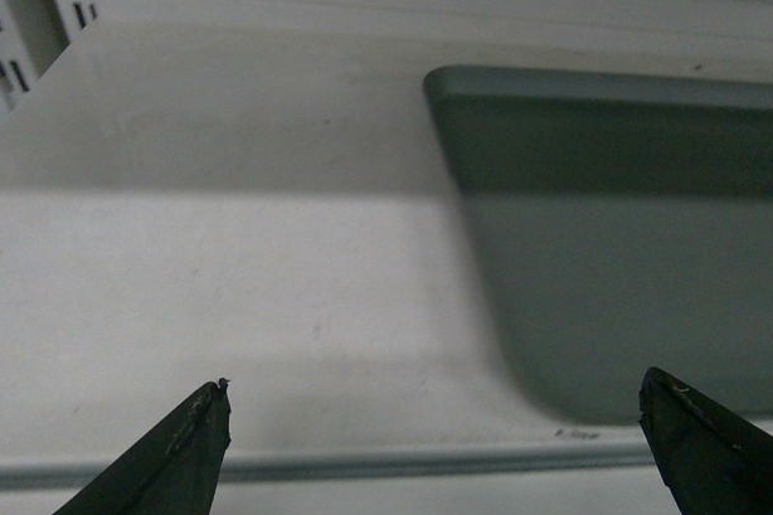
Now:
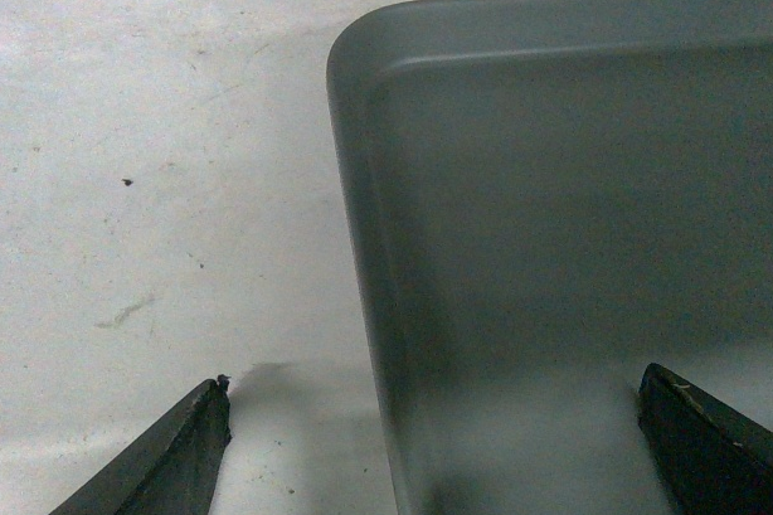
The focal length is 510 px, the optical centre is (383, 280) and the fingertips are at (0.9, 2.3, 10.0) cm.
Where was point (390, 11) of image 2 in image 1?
[452, 67]
